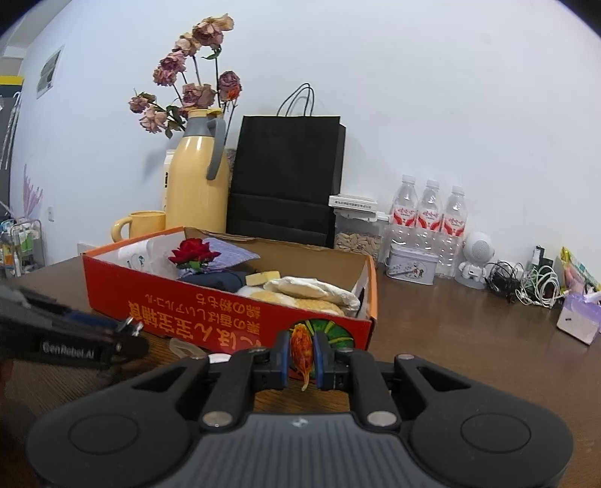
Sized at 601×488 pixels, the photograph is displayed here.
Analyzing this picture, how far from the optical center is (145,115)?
52.4 centimetres

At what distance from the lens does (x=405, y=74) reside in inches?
21.63

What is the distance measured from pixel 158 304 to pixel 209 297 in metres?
0.063

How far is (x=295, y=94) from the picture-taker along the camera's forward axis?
2.105 ft

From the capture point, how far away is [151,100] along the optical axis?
596 millimetres

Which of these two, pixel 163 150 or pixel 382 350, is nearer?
pixel 382 350

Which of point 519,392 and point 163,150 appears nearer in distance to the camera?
point 519,392

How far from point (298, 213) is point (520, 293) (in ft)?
1.879

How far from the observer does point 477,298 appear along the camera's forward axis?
0.501 meters

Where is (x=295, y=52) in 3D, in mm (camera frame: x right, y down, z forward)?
(-17, -611, 605)

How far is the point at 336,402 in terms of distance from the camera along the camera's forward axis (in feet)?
0.680

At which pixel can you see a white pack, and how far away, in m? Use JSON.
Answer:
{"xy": [141, 255], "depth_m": 0.286}

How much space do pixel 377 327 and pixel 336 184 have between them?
373 mm

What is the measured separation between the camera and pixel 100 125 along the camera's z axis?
85.7 centimetres

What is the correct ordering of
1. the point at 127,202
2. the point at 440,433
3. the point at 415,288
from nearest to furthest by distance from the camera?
the point at 440,433, the point at 415,288, the point at 127,202

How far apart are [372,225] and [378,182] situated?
0.541 feet

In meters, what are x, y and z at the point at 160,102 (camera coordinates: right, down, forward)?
(-0.491, -0.591, 0.756)

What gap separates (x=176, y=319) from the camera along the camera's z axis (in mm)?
240
